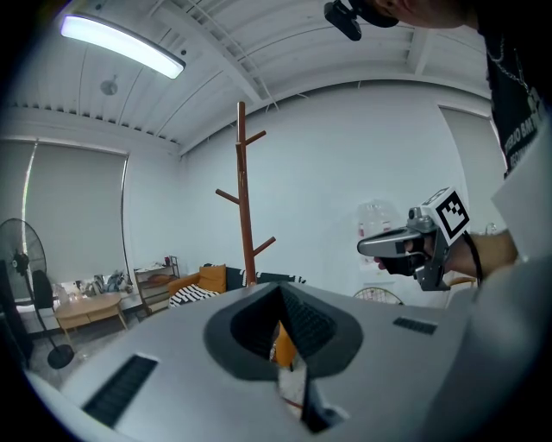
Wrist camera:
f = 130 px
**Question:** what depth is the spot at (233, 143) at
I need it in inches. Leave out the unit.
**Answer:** 65

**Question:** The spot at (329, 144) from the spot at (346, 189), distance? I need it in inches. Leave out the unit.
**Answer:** 19

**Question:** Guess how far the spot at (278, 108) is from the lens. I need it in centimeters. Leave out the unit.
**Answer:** 133

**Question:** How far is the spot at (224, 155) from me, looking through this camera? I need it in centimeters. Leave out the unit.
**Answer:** 170

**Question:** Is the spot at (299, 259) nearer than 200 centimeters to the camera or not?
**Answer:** yes

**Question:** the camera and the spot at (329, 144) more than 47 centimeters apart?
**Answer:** yes

